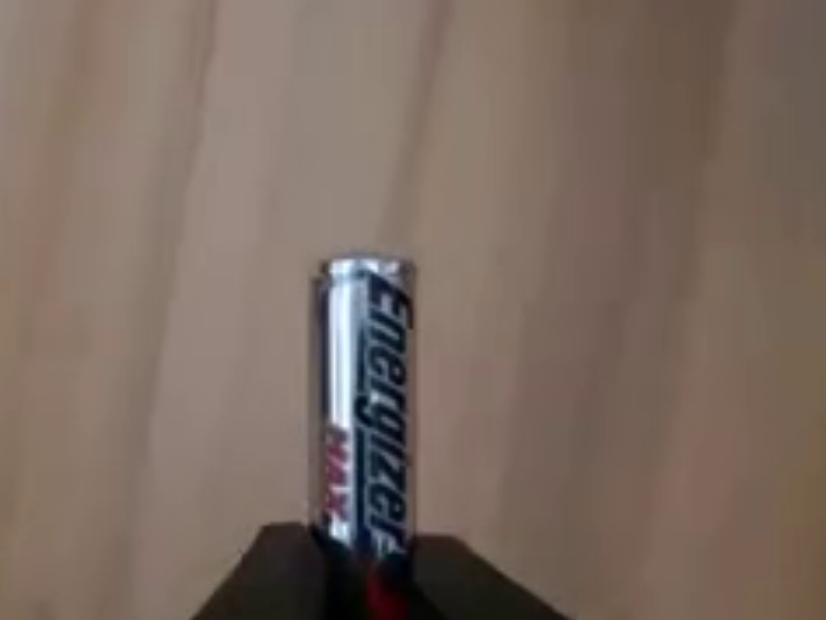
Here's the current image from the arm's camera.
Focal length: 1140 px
Q: How far off is the slim silver battery from whoever took this picture?
1: 98 millimeters
2: 48 millimeters
A: 1
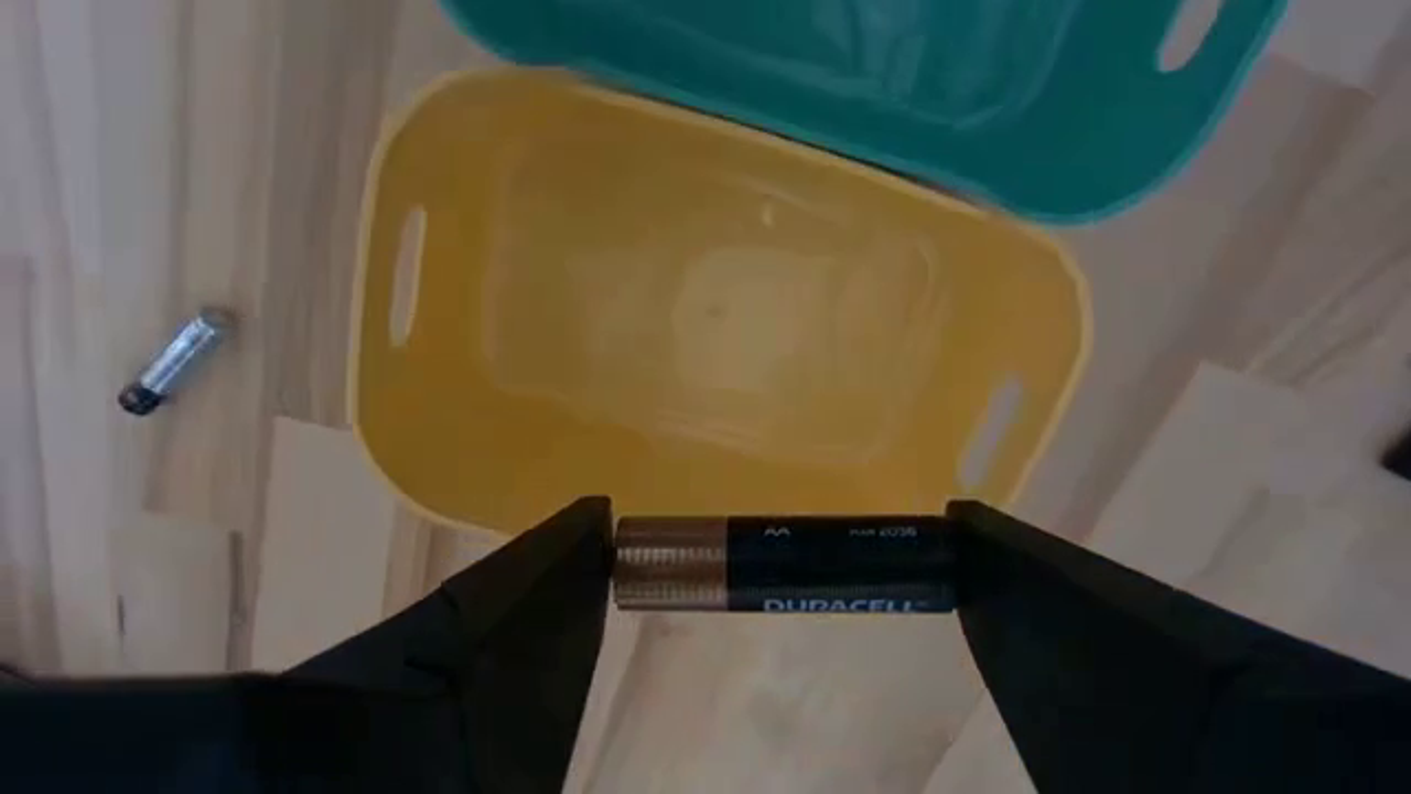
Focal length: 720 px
Q: How far off is the copper-and-black Duracell AA battery from whoever took this picture?
1: 441 millimeters
2: 100 millimeters
3: 210 millimeters
4: 47 millimeters
A: 2
